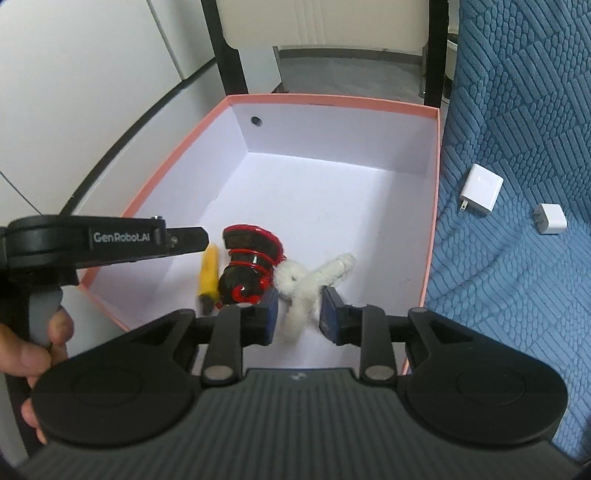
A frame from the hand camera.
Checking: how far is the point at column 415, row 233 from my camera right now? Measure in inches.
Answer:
12.4 in
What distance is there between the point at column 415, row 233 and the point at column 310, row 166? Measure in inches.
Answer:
7.6 in
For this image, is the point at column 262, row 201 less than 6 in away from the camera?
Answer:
no
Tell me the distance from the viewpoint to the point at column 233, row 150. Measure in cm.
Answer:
43.6 cm
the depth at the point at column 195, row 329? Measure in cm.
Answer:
8.4 cm
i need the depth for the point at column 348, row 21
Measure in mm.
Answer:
260 mm
